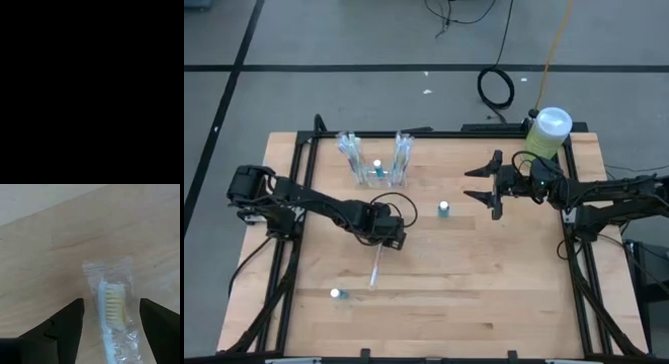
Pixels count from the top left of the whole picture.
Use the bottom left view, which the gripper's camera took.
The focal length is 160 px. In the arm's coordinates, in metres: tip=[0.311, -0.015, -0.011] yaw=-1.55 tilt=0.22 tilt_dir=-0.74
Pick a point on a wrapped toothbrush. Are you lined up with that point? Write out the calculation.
Wrapped toothbrush: at (113, 315)
Spot straight below the gripper: (110, 303)
Error right in the picture ~ 0.001 m
Error up in the picture ~ -0.008 m
Picture right, in the arm's axes = (cos(yaw), sin(yaw)) = (cos(-1.55), sin(-1.55)) = (0.021, -1.000)
Picture up, in the arm's axes = (-sin(yaw), cos(yaw)) = (1.000, 0.021)
Move = error right * picture right + error up * picture up = 0.001 * (0.021, -1.000) + (-0.008) * (1.000, 0.021) = (-0.008, -0.001) m
Goal = tip + move = (0.311, -0.015) + (-0.008, -0.001) = (0.303, -0.016) m
Distance to move = sqrt((-0.008)**2 + (-0.001)**2) = 0.008 m
Lined up (within 0.02 m)? 0.008 < 0.02, so yes
